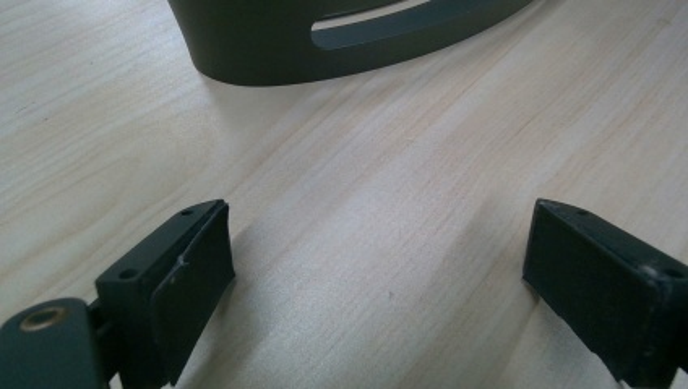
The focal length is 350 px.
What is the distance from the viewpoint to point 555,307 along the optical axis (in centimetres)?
7.9

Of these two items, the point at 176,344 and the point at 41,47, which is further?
the point at 41,47

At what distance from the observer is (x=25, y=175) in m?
0.121

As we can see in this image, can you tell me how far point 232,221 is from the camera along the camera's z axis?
0.366 feet

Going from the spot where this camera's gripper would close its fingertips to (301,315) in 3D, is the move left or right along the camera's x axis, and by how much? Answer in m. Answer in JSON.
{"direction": "left", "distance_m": 0.022}

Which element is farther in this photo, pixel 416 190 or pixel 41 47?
pixel 41 47

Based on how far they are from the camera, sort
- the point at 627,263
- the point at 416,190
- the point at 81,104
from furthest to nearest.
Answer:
1. the point at 81,104
2. the point at 416,190
3. the point at 627,263

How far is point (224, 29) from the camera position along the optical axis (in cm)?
12.3

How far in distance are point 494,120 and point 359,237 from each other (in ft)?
0.224

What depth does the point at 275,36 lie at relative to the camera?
12.5 cm

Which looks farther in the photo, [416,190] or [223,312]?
[416,190]

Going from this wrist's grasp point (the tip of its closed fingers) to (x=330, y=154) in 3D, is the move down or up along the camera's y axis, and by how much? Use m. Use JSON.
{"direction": "up", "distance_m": 0.020}

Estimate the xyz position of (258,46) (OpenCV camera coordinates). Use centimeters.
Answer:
(-3.1, -5.4, 12.8)

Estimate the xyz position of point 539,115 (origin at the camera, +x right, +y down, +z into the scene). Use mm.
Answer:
(73, -29, 130)

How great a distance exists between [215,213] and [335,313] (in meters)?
0.043

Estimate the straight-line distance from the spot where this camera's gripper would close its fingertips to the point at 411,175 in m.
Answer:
0.019

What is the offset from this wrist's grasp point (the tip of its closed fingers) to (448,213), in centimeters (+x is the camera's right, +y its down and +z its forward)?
(2.3, -0.1, -0.1)

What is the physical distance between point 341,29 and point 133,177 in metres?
0.096

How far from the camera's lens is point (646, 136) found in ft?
0.410

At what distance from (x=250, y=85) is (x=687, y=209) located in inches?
6.18

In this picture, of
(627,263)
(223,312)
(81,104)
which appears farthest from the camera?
(81,104)

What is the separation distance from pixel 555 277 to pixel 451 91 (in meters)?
0.083

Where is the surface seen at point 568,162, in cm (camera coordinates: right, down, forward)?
(7.8, -1.1, 12.0)

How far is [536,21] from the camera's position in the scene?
0.157m

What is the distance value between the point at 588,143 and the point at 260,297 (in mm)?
123

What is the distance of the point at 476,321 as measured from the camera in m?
0.096

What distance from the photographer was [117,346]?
0.060m
